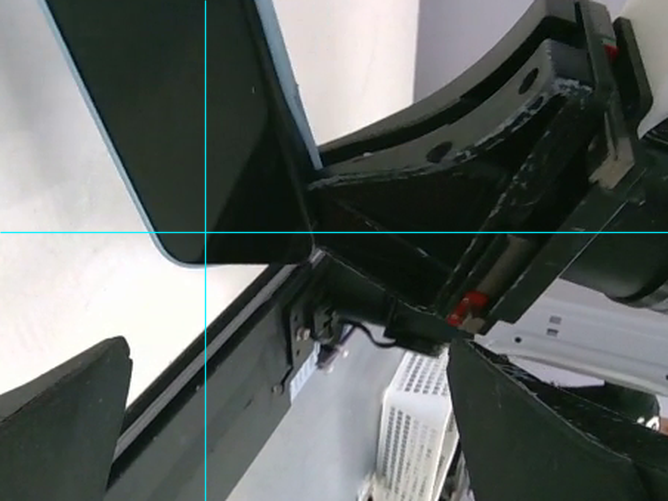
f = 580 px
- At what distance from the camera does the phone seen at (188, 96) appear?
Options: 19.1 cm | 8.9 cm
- 19.1 cm
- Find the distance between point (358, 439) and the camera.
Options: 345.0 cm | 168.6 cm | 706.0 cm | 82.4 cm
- 82.4 cm
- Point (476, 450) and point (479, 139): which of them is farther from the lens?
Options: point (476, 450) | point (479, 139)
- point (479, 139)
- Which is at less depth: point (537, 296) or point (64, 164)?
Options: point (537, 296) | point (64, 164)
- point (537, 296)
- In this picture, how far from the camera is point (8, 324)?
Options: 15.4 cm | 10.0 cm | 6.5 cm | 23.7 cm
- 23.7 cm
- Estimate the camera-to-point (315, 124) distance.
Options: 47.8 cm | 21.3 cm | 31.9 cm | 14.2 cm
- 47.8 cm
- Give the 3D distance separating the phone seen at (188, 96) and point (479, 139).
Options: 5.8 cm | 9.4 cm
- 9.4 cm
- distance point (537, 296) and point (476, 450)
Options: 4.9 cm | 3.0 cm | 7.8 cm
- 7.8 cm
